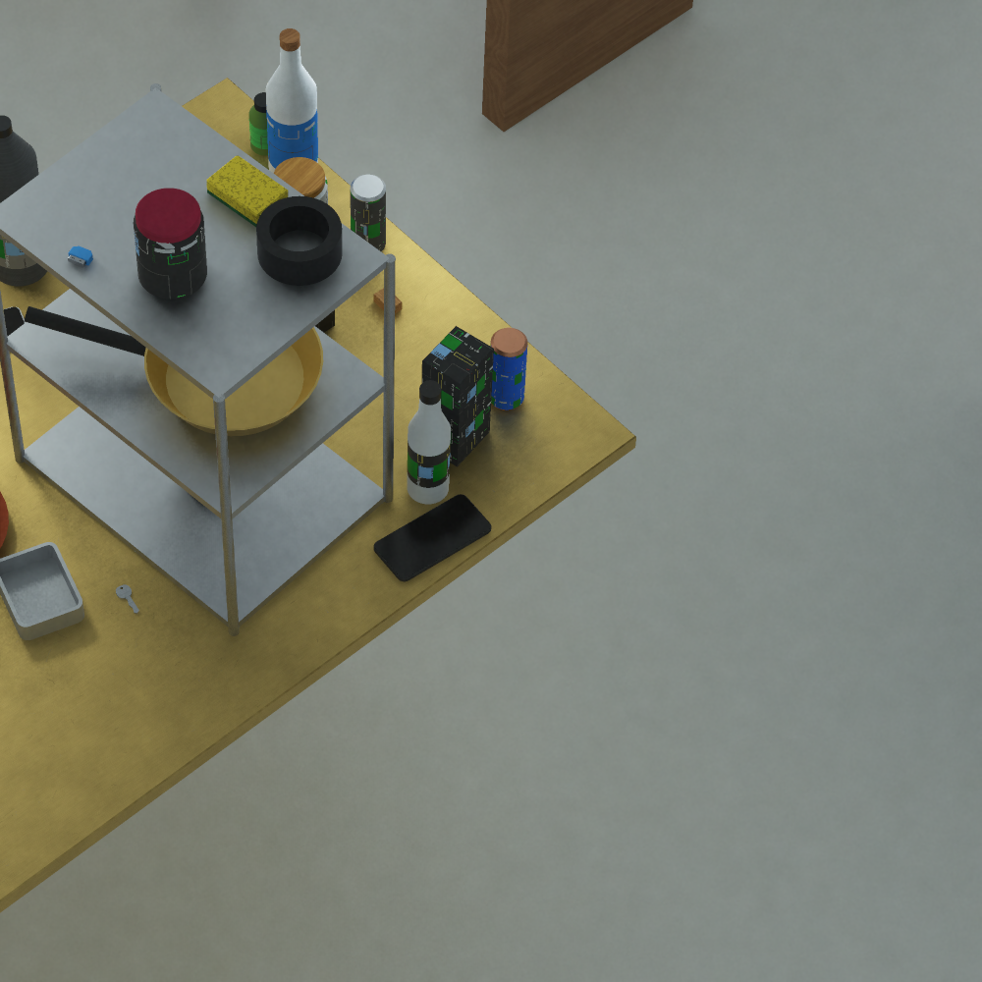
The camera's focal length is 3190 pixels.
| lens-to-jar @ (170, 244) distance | 4.0 meters |
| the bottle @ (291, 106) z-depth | 4.7 meters |
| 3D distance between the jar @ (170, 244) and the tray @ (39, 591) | 0.7 meters |
